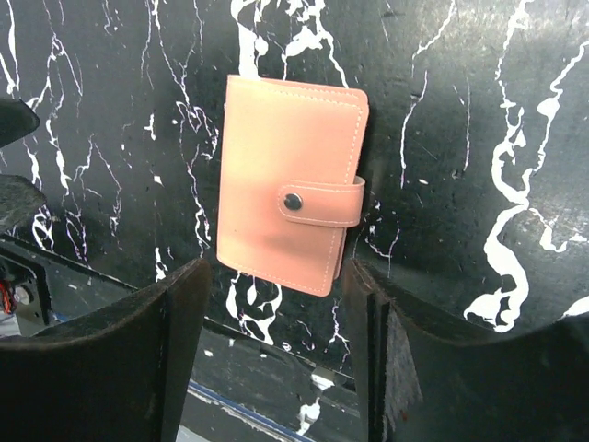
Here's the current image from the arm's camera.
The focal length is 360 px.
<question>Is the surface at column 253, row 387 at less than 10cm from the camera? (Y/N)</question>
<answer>N</answer>
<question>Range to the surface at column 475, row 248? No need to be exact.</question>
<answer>18cm</answer>
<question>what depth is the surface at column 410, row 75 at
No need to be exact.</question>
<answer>16cm</answer>
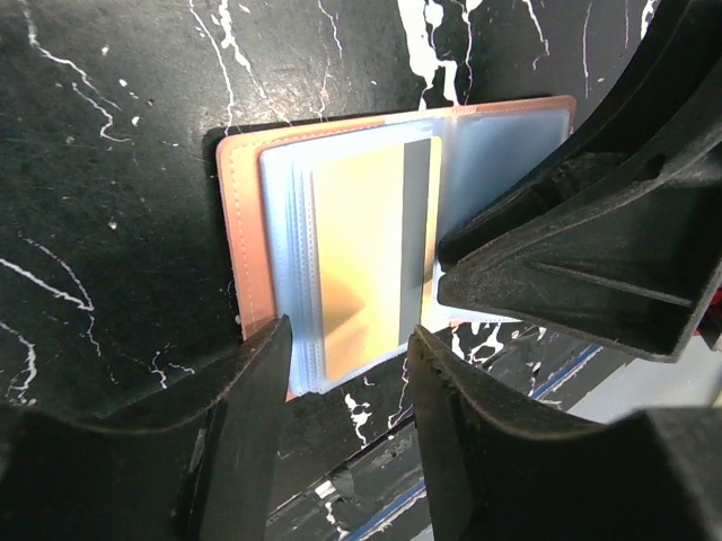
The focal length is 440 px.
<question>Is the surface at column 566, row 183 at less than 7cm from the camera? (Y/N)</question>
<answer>N</answer>
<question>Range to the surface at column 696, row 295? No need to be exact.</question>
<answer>13cm</answer>
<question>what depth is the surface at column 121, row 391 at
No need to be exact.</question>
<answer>14cm</answer>
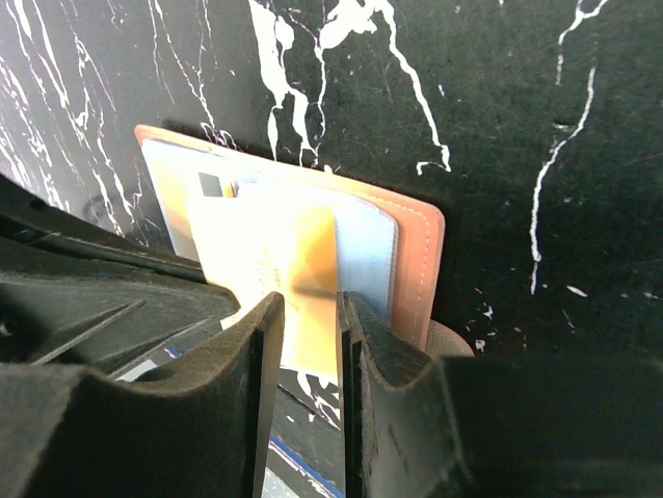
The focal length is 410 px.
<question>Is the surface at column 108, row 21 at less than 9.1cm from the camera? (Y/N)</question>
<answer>N</answer>
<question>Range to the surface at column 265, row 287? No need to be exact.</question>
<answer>16cm</answer>
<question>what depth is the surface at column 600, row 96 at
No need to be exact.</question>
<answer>8cm</answer>
